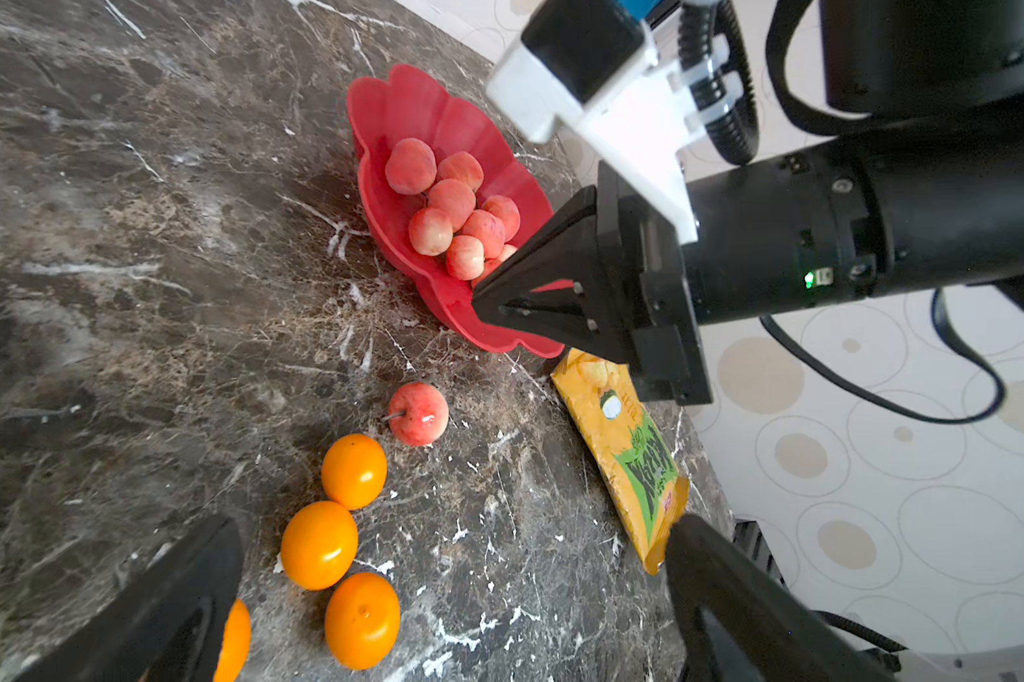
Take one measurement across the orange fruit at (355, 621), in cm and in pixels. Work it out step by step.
Actual size ≈ 3.2 cm
Edge pixels: (324, 621), (400, 621)
Size in pixels = 400 - 324 = 76 px
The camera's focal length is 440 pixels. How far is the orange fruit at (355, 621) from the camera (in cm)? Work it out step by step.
Depth = focal length × actual size / size in pixels = 440 × 3.2 / 76 = 18.5 cm
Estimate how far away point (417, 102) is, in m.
0.384
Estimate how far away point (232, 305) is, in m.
0.232
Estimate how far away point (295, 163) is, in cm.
30.5
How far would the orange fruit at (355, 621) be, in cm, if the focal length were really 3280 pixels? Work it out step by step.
Depth = focal length × actual size / size in pixels = 3280 × 3.2 / 76 = 138.1 cm
